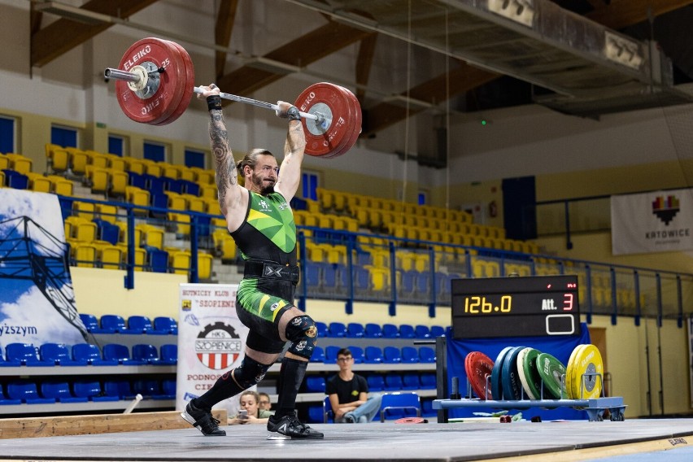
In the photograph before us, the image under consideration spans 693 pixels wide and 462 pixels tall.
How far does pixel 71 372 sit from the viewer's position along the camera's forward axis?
1033 centimetres

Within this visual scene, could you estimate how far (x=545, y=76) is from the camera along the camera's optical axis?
19.5 metres

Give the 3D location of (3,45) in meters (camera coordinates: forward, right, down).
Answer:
(17.56, -6.00, -3.25)

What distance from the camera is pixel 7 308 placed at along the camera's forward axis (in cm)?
1020

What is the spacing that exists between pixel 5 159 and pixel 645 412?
44.0ft

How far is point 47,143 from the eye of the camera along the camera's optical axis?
1759 cm

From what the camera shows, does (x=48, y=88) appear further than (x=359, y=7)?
Yes

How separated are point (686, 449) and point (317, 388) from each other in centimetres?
830

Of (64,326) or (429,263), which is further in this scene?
(429,263)

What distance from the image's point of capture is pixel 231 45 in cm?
2069

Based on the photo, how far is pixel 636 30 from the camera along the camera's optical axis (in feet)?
76.2

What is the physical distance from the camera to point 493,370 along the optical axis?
7.35m

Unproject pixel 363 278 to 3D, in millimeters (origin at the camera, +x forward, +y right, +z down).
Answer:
(14852, 247, 704)

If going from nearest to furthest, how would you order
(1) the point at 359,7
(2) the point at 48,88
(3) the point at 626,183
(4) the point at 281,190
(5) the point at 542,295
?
(4) the point at 281,190 < (5) the point at 542,295 < (1) the point at 359,7 < (2) the point at 48,88 < (3) the point at 626,183

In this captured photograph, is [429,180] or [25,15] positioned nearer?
[25,15]

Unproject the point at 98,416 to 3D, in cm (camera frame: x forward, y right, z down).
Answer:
(691, -171, 128)

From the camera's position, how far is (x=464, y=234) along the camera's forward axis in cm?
2253

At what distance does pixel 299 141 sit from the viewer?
6.08 m

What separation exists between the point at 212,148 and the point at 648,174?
20.4 m

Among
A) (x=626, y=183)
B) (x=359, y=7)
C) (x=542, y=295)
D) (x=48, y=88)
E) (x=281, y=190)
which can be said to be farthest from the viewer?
(x=626, y=183)

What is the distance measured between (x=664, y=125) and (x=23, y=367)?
713 inches

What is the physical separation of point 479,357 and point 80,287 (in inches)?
212

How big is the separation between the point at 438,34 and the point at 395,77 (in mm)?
7912
